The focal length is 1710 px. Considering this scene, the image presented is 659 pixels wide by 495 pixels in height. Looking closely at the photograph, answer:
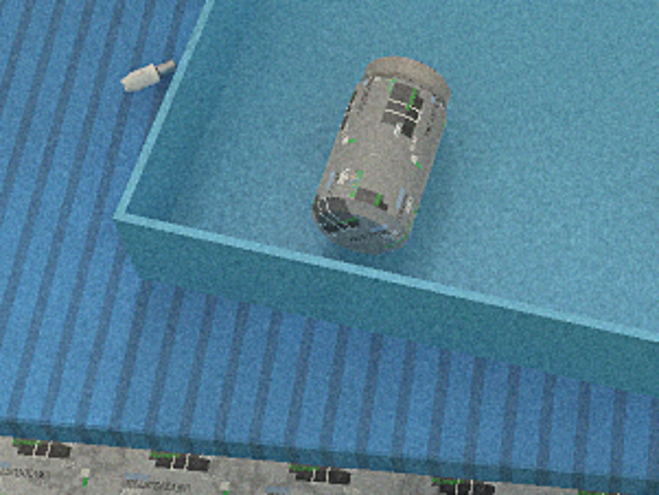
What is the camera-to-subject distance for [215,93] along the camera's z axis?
1121 mm

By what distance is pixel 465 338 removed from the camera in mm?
1008

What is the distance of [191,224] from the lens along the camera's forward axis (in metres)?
1.087

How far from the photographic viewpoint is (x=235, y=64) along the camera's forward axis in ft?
3.748
